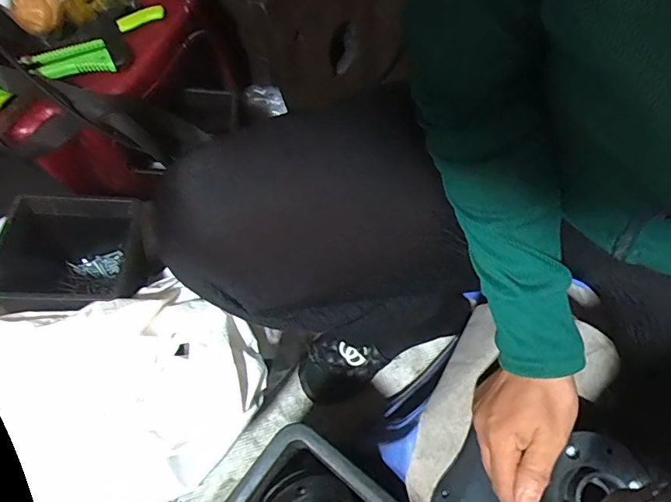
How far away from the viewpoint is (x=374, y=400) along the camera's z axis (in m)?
0.691

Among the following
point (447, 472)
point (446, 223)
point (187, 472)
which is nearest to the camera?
point (446, 223)

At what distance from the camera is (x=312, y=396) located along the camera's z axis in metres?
0.677

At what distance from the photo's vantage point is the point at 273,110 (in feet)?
2.628

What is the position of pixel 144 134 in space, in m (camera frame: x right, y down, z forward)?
(-0.214, -0.131, 0.534)

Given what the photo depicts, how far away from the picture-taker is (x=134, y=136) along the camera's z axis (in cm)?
52.7

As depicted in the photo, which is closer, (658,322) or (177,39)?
(658,322)

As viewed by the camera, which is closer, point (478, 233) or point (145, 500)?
point (478, 233)

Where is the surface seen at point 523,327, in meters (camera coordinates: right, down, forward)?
(0.144, 0.058, 0.370)

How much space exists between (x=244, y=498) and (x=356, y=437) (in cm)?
25.4

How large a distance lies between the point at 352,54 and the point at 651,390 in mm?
589

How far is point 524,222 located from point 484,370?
0.592 ft

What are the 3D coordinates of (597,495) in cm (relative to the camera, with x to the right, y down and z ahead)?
(19.1, 17.8, 35.3)

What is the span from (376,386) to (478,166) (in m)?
0.439

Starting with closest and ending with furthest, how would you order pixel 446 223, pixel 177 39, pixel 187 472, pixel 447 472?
pixel 446 223 → pixel 447 472 → pixel 187 472 → pixel 177 39

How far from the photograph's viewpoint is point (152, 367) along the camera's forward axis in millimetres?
461

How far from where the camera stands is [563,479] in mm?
374

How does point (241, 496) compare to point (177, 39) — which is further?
point (177, 39)

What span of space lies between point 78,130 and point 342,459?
1.438 ft

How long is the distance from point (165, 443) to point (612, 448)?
397 millimetres

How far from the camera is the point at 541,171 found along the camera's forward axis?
0.333 meters

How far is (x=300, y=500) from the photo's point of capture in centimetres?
49.0

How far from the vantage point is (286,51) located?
2.035 feet
